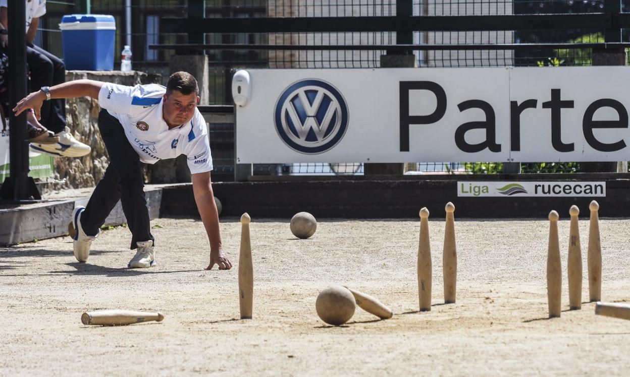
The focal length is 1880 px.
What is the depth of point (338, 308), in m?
11.086
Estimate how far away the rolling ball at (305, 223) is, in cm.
2137.5
